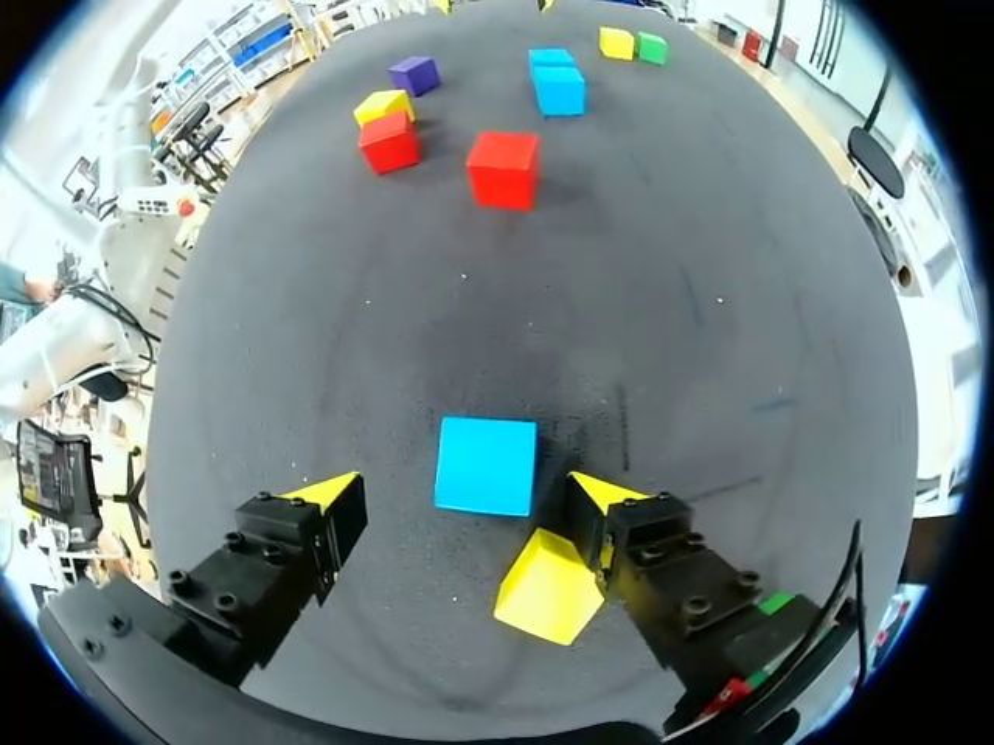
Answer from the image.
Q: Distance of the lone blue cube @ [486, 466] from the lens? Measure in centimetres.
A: Approx. 9cm.
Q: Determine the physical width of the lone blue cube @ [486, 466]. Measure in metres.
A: Approx. 0.03m.
